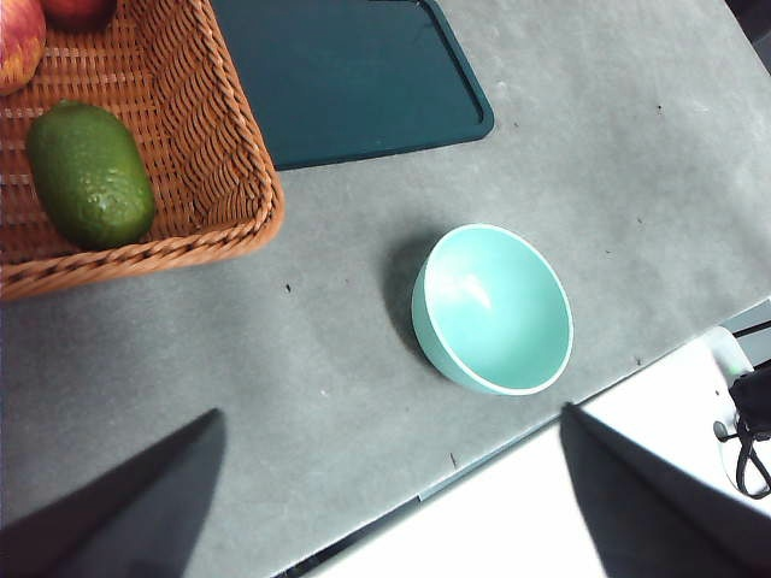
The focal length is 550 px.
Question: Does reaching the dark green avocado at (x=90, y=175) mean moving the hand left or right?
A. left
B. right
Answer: A.

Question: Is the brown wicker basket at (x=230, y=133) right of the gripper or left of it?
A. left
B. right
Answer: A.

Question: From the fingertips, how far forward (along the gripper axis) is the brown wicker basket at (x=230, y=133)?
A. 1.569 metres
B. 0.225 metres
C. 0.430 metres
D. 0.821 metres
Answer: B.

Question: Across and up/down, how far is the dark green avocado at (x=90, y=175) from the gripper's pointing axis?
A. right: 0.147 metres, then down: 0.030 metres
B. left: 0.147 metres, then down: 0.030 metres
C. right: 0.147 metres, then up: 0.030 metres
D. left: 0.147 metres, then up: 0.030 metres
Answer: D.

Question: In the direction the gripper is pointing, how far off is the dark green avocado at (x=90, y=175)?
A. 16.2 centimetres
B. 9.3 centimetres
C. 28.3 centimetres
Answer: A.

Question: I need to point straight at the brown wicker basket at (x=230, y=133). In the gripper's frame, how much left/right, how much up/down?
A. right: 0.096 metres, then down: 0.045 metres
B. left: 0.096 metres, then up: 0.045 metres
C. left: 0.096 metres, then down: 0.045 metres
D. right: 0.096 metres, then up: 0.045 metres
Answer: B.

